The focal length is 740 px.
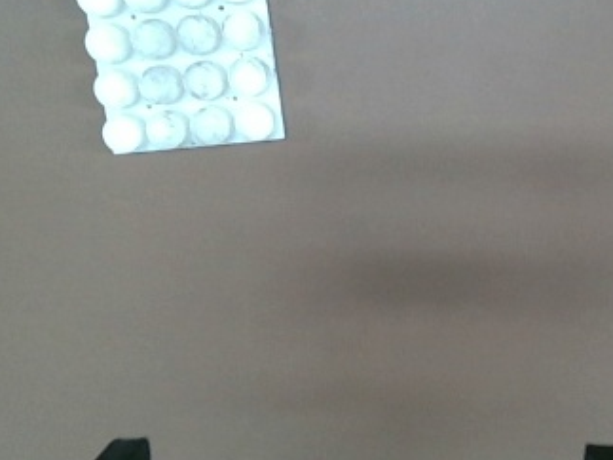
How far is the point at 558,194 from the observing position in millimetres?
520

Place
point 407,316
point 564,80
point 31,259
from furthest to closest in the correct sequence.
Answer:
point 31,259
point 407,316
point 564,80

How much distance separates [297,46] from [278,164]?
87 mm

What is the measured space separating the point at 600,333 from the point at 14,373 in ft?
1.539

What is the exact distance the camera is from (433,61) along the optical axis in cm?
51.0

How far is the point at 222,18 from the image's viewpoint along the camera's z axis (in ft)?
1.705

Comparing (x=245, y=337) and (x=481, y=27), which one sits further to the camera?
(x=245, y=337)

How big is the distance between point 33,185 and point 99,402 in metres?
0.183

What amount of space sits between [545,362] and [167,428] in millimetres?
310

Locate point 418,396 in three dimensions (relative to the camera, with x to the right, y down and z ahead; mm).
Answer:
(90, 132, 584)

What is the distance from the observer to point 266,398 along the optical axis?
60.7cm

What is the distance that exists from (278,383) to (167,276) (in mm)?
120

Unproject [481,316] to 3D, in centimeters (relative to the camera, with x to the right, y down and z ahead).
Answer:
(13.4, 6.7, 55.7)

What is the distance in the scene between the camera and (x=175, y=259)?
1.927 ft

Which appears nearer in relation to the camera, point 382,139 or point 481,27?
point 481,27

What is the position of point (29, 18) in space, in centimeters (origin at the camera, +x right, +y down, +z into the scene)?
(-19.7, -15.3, 55.5)

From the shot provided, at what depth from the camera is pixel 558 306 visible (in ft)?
1.783

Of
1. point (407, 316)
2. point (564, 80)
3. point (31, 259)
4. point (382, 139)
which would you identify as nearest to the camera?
point (564, 80)

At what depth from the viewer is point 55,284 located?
0.611m

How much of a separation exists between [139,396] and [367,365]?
18.7 centimetres

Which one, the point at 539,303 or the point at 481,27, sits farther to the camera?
the point at 539,303

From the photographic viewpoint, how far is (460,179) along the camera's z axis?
530mm

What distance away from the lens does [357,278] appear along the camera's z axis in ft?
1.856
